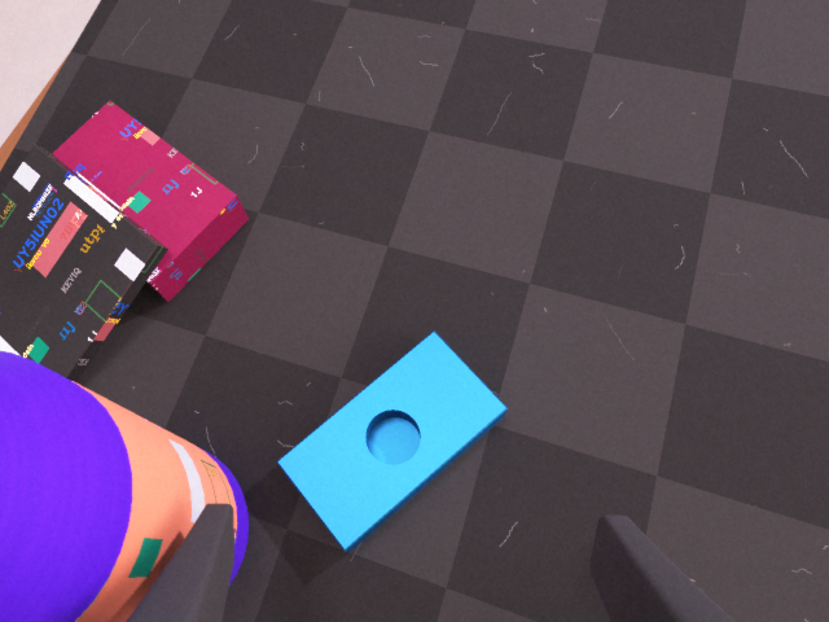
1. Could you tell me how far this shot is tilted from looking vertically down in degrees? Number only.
21
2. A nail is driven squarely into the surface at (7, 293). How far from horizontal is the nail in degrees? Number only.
72
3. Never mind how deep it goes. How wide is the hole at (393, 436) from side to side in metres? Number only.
0.018
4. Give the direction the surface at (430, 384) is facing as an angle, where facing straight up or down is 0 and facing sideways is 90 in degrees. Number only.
0
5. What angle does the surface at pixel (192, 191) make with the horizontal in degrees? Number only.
0
